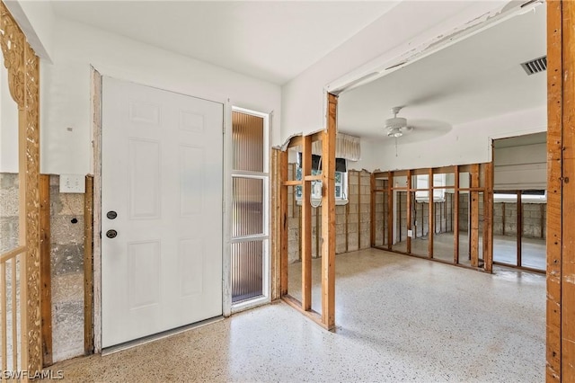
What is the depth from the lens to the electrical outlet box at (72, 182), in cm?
174.4
